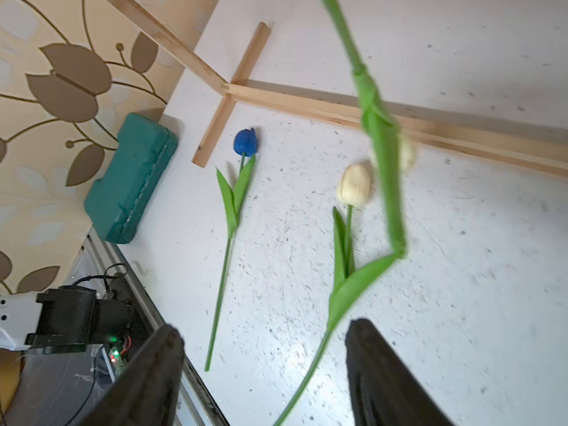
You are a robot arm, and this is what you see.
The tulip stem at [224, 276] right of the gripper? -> no
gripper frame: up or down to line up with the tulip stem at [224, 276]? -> down
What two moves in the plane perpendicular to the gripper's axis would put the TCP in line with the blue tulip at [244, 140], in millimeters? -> 25 millimeters left and 72 millimeters down
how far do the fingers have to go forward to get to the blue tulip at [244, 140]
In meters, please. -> about 0.37 meters
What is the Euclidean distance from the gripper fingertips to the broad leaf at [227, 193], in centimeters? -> about 36 centimeters
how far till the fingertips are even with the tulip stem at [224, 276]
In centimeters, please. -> about 25 centimeters
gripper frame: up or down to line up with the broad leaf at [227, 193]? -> down
